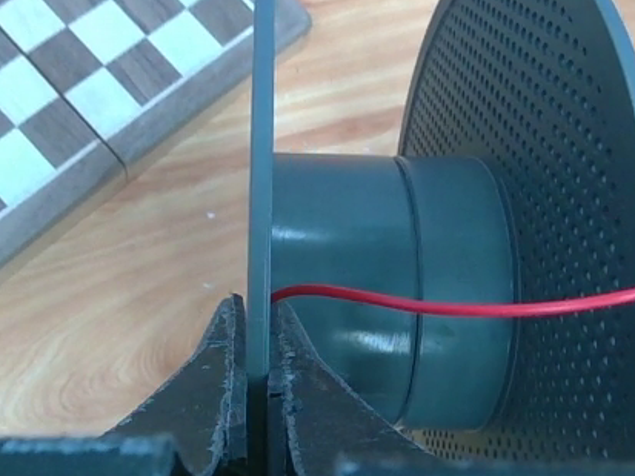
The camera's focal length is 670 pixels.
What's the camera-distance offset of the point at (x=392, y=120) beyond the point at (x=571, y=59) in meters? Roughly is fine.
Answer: 0.27m
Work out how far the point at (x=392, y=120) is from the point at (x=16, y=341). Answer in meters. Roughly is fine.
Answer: 0.25m
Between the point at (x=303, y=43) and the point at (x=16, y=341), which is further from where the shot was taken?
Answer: The point at (x=303, y=43)
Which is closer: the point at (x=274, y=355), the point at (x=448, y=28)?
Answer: The point at (x=274, y=355)
